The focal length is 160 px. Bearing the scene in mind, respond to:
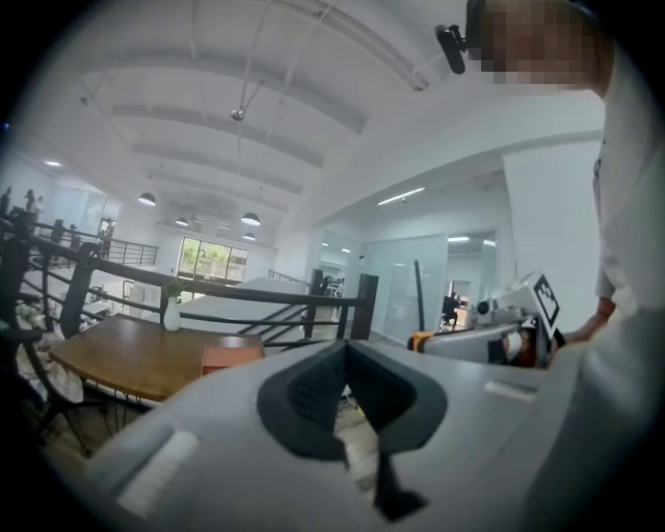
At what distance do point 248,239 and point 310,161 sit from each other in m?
5.03

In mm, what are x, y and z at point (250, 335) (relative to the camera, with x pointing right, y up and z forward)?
(-624, -501, 944)

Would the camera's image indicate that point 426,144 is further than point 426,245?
No

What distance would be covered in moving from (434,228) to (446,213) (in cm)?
39.8

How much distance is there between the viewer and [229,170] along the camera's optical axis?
11.815ft

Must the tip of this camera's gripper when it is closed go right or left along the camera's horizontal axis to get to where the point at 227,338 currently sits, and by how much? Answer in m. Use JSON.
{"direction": "left", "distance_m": 0.722}

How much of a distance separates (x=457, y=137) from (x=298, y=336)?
3557 millimetres

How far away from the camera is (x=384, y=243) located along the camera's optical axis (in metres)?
4.26

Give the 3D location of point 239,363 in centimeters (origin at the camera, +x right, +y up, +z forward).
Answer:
(-43.5, -43.1, 53.5)

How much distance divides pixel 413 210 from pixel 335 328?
11.954 feet

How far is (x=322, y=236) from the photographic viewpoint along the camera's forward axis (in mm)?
4295

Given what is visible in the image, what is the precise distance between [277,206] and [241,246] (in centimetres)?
270.8

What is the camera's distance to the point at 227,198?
525.9 cm

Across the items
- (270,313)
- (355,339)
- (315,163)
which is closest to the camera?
(355,339)

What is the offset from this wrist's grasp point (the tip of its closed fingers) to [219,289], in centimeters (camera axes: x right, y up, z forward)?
(-84.0, -12.7, 80.2)

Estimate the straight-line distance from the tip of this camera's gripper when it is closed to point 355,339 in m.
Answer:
1.76

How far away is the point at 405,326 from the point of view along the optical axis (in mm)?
3264

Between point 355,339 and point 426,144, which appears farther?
point 355,339

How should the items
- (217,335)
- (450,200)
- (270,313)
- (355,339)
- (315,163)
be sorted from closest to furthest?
1. (217,335)
2. (355,339)
3. (270,313)
4. (450,200)
5. (315,163)

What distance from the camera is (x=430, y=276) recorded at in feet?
9.86

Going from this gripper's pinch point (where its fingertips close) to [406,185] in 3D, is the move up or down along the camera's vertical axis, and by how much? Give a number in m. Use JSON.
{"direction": "up", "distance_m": 0.849}

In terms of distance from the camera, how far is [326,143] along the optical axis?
9.472 ft

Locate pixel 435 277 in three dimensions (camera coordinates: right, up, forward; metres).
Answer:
(1.940, -0.302, 2.904)

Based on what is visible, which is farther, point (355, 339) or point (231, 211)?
point (231, 211)

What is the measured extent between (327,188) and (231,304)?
8.921 feet

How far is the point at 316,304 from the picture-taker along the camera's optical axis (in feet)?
4.40

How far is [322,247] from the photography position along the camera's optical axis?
15.043 ft
